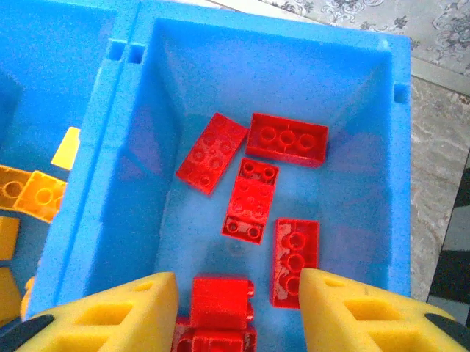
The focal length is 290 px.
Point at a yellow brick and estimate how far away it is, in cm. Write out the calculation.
Location: (9, 224)
Edges: (9, 217), (9, 259)
Apparent size = 259 − 217 = 42 px
Real size ≈ 3.3 cm
Depth = focal length × real size / apparent size = 290 × 3.3 / 42 = 22.8 cm
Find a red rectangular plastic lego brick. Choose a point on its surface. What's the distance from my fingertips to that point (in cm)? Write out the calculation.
Where the fingertips would meet: at (239, 284), depth ≈ 9.3 cm
Red rectangular plastic lego brick: at (276, 138), depth ≈ 23.8 cm
Ahead = object depth − fingertip depth = 23.8 − 9.3 = 14.5 cm
Right of the fingertips ≈ 3.2 cm
Down from the fingertips ≈ -6.6 cm
Distance = √(ahead² + right² + down²) = √(14.5² + 3.2² + (-6.6)²) = 16.2 cm
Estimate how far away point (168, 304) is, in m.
0.08
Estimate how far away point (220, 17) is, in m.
0.16
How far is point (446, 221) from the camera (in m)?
0.25
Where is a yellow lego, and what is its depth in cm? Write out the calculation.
Location: (40, 199)
Edges: (32, 215), (49, 175)
Apparent size = √((49 − 32)² + (215 − 175)²) = 43 px
Real size ≈ 3.3 cm
Depth = focal length × real size / apparent size = 290 × 3.3 / 43 = 22.3 cm
